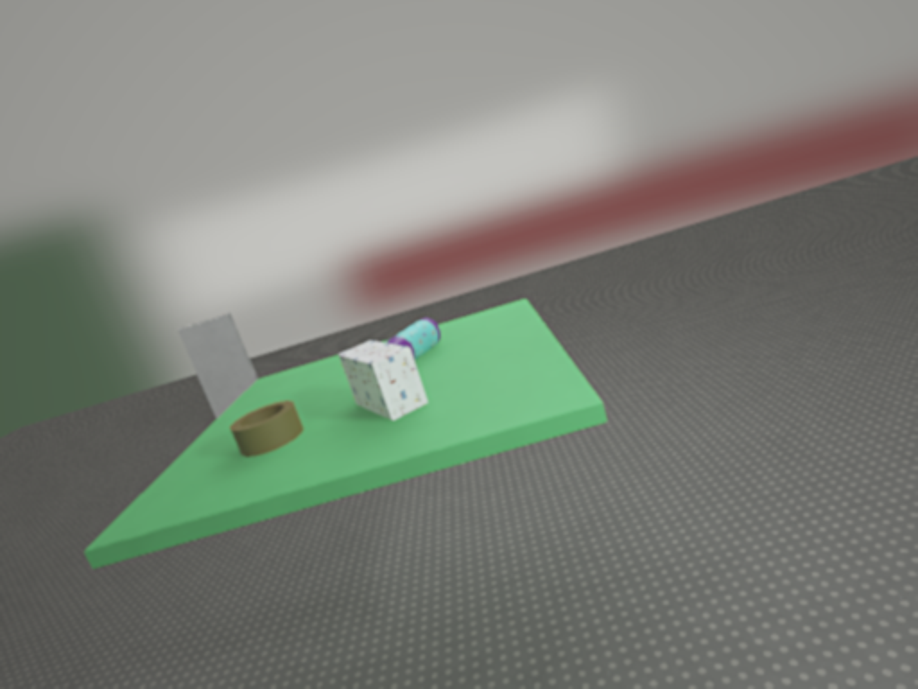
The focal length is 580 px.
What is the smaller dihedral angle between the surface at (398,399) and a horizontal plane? 90°
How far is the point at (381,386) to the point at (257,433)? 21.6 centimeters
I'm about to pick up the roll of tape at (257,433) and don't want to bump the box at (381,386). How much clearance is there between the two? 9.8 centimeters
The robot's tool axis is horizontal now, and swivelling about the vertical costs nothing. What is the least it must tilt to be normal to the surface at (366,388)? 0°
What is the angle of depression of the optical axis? 14°
